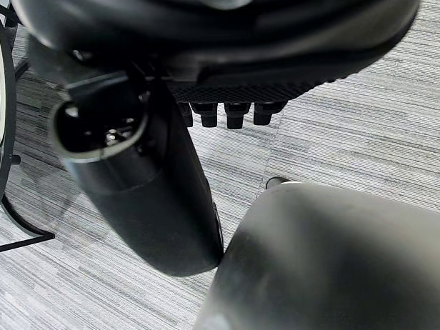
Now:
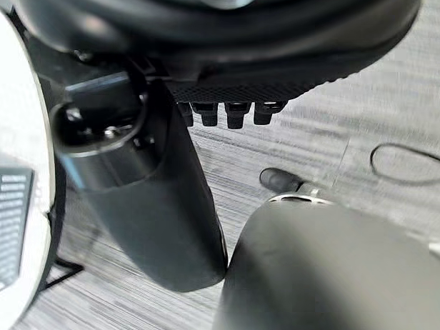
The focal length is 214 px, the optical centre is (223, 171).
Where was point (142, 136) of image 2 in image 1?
on the gripper
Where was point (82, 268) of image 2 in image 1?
[53, 236]
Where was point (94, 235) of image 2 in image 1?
[65, 205]
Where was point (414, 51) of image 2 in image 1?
hidden
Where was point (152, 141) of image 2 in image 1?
on the gripper
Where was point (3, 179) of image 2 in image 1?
out of view
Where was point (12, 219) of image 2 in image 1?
out of view
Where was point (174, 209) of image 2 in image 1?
on the gripper
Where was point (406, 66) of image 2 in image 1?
hidden
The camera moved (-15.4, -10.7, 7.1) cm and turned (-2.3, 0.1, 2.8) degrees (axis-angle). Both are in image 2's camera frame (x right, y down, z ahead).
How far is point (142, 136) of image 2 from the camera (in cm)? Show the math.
Match in image 1: it moves with the camera, so can't triangulate
Depth by eye ≈ 5.0 cm
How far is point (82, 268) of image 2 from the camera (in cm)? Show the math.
Match in image 1: (53, 236)
Lens distortion: small
Without the rotation = (53, 236) rotated by (2.3, -0.1, -2.8) degrees = (58, 235)
Parallax in y = 235 − 268 = -33 px
Pixels from centre = 235 − 171 = 64 px
Depth = (focal length × move down − pixels from centre × move ahead) / parallax = (214 × (-10.7) − 64 × 7.1) / (-33) = (-2289.8 − 454.4) / (-33) = -2744.2 / (-33) = 83.2 cm
